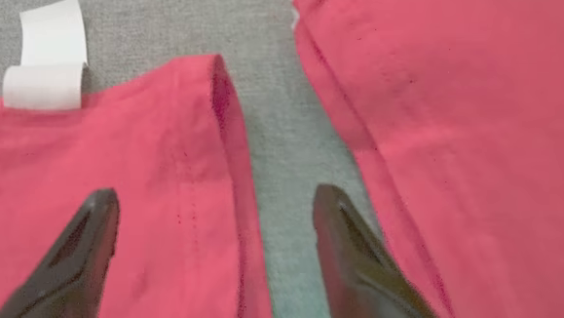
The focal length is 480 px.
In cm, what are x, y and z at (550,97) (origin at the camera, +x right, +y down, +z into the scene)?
(6.7, -1.6, 13.3)

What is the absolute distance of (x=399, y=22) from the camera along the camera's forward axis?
146mm

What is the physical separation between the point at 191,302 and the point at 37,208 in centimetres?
5.8

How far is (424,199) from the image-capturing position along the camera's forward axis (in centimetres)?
13.4

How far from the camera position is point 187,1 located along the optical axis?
0.628 ft

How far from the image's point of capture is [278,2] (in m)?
0.19

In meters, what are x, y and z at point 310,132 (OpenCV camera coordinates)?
(0.009, -0.009, 0.164)

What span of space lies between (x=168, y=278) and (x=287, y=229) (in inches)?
1.53

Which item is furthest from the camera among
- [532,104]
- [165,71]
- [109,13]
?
[109,13]

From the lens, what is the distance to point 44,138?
154 millimetres

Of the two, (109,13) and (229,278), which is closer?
(229,278)

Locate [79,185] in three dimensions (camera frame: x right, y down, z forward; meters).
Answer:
(-0.065, 0.009, 0.147)

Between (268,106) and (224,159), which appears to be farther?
(268,106)

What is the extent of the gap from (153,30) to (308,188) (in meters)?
0.09

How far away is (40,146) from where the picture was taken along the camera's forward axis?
15.3 centimetres

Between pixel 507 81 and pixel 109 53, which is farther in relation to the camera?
pixel 109 53

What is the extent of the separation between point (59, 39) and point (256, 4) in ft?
0.26

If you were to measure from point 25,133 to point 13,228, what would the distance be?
35mm

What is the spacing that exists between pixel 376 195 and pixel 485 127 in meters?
0.03

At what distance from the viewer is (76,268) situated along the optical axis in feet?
0.26

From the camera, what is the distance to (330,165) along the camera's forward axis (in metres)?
0.16

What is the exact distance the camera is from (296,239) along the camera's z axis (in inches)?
5.76

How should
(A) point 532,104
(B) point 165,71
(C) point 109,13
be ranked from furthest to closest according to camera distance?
(C) point 109,13
(B) point 165,71
(A) point 532,104
